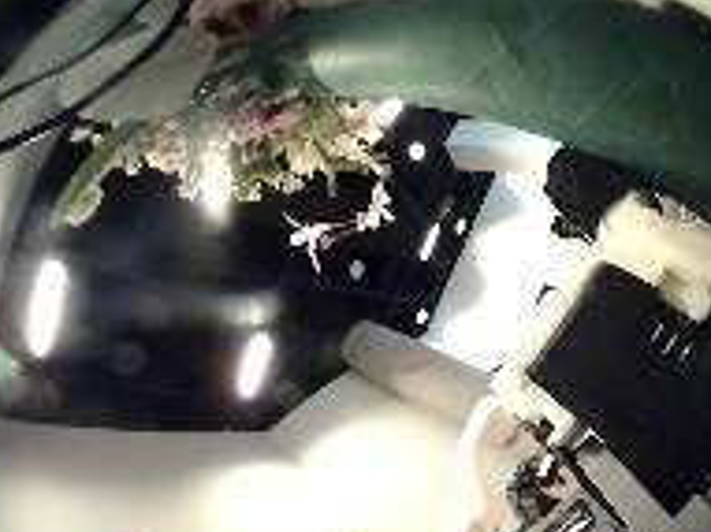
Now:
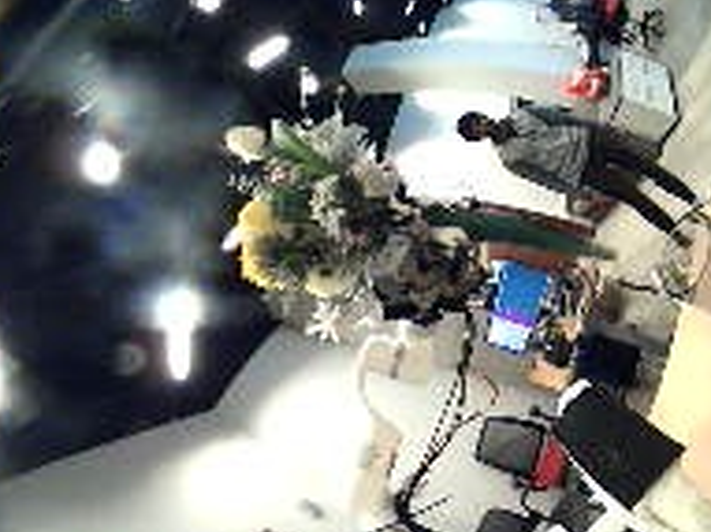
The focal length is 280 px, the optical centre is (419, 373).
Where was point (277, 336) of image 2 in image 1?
[345, 380]
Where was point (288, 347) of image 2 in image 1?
[354, 392]
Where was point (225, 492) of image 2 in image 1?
[261, 514]
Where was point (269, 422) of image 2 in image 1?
[319, 457]
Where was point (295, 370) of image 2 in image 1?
[358, 415]
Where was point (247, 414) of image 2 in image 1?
[298, 445]
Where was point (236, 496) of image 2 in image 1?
[271, 521]
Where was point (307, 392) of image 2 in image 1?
[361, 439]
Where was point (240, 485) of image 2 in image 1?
[277, 511]
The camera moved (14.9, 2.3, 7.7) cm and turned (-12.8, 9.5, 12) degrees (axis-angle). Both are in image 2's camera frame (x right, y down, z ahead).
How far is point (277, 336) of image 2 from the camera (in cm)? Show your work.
Match in image 1: (345, 380)
Lens distortion: too large to triangulate
Estimated depth ≈ 304.7 cm
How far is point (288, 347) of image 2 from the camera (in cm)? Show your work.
Match in image 1: (354, 392)
Lens distortion: too large to triangulate
Estimated depth ≈ 294.1 cm
